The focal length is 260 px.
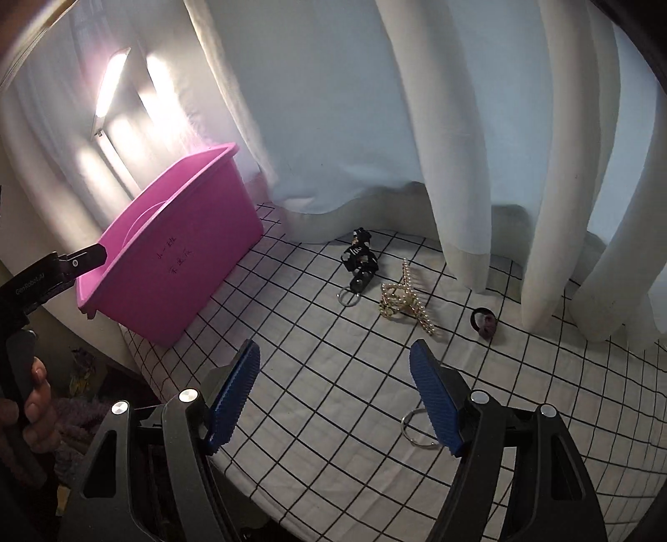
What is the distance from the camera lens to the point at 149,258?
0.29 metres

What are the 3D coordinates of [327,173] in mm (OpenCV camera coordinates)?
(-10, -148, 321)

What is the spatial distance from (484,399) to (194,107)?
0.53 metres

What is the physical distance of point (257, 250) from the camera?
456 mm

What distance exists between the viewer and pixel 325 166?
31.3 centimetres

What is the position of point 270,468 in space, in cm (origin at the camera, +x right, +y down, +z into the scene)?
(-7.3, 20.7, 22.8)

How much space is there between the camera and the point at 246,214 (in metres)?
0.42

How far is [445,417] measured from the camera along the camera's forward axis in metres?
0.07

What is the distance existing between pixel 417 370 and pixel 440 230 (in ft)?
0.72

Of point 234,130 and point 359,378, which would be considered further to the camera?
point 234,130

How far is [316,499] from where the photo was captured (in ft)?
0.65

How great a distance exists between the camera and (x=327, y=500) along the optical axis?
0.20 meters

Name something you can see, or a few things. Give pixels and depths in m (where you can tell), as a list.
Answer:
- metal ring (417, 429)
- pink tub (175, 233): 0.311 m
- dark cluttered floor (79, 400)
- key ring (360, 260)
- white grid-patterned cloth (333, 400): 0.265 m
- dark hair tie (484, 321)

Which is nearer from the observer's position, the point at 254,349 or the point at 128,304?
the point at 254,349

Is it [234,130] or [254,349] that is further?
[234,130]

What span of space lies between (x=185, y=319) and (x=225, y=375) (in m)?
0.36

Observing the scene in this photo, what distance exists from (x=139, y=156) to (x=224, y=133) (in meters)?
0.31

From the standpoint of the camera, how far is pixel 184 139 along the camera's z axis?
41.2cm
